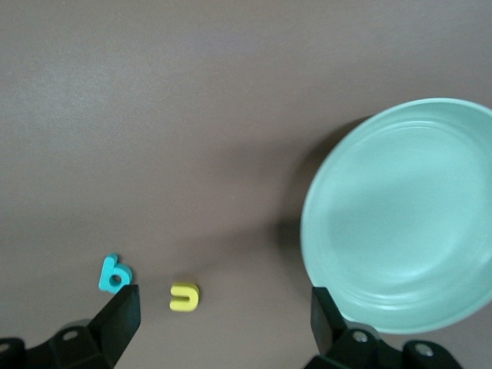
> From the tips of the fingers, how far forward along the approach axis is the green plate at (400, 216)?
Roughly 9.6 centimetres ahead of the tips.
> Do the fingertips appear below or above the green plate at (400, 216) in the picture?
The fingertips appear below the green plate at (400, 216) in the picture.
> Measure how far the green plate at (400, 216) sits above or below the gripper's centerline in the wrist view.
Roughly 2.2 centimetres up.
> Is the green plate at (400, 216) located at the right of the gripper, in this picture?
yes
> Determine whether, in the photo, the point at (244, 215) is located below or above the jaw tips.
The point at (244, 215) appears above the jaw tips in the photo.
